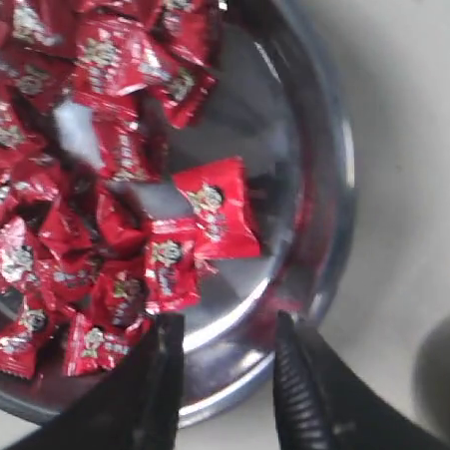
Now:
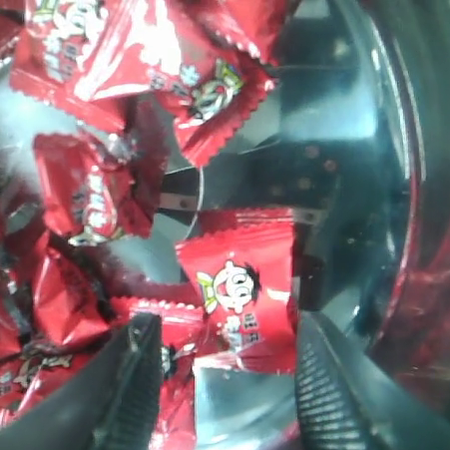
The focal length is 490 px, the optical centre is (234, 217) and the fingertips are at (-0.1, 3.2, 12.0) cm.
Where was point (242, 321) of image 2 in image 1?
[216, 218]
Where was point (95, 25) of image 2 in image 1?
[114, 58]
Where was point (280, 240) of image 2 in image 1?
[232, 170]
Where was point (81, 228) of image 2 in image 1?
[119, 169]
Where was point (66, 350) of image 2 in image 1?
[117, 254]
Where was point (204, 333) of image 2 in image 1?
[196, 236]
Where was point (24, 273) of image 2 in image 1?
[90, 207]
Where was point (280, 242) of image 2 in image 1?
[232, 171]
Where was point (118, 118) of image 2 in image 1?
[134, 111]
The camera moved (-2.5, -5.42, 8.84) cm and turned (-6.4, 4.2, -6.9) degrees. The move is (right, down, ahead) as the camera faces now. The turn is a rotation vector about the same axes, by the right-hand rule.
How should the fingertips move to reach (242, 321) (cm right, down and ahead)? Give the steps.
Match in image 1: (216, 218)
Lens distortion: small
Corrected for the turn = (216, 218) rotated by (6.4, -4.2, 6.9) degrees = (183, 159)
Shift in y = 159 − 321 = -162 px
Pixels from centre = 159 − 217 = -58 px
Depth = (focal length × move down − pixels from centre × move ahead) / shift = (490 × (-5.42) − (-58) × 8.84) / (-162) = (-2655.8 − (-512.72)) / (-162) = -2143.08 / (-162) = 13.2 cm
Right of the camera = (x − centre x) × depth / focal length = (242 − 234) × 13.2 / 490 = 0.2 cm
Down from the camera = (y − centre y) × depth / focal length = (321 − 217) × 13.2 / 490 = 2.8 cm
Offset = (right, down, depth) − fingertips = (0.2, 2.8, 13.2) − (-0.1, 3.2, 12.0) = (0.3, -0.4, 1.2) cm
If I closed now, would that point be between the fingertips? maybe
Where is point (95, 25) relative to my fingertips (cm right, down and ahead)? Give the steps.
Match in image 1: (114, 58)
Lens distortion: small
Corrected for the turn = (114, 58) rotated by (6.4, -4.2, 6.9) degrees = (94, -26)
Shift in y = -26 − 25 = -51 px
Pixels from centre = -26 − 217 = -243 px
Depth = (focal length × move down − pixels from centre × move ahead) / shift = (490 × (-5.42) − (-243) × 8.84) / (-51) = (-2655.8 − (-2148.12)) / (-51) = -507.68 / (-51) = 10.0 cm
Right of the camera = (x − centre x) × depth / focal length = (95 − 234) × 10.0 / 490 = -2.8 cm
Down from the camera = (y − centre y) × depth / focal length = (25 − 217) × 10.0 / 490 = -3.9 cm
Offset = (right, down, depth) − fingertips = (-2.8, -3.9, 10.0) − (-0.1, 3.2, 12.0) = (-2.7, -7.1, -2.0) cm
If I closed now, would that point be between the fingertips? no
